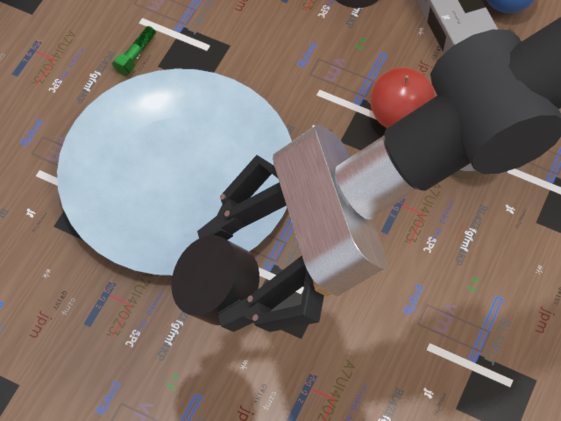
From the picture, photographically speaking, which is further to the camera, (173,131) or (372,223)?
(173,131)

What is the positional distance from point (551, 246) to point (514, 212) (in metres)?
0.046

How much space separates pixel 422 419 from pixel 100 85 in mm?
441

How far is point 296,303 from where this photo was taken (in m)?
1.015

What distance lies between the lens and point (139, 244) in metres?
1.029

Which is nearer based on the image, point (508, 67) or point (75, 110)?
point (508, 67)

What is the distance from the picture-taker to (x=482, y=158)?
0.719 m

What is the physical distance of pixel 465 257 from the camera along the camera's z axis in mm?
1036

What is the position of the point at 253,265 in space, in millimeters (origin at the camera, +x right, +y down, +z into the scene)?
(-19, 39, 820)

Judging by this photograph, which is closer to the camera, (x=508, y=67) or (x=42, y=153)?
(x=508, y=67)

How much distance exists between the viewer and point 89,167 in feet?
3.496

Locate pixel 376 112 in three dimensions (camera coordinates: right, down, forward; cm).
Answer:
(8.8, -9.0, 107.2)

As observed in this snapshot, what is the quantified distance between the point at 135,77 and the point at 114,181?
10.7 centimetres

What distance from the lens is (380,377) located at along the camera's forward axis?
0.983 metres

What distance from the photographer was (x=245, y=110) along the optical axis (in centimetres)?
109.3

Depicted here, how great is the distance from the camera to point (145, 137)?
1.089 m

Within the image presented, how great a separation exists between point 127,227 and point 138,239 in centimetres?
1.7
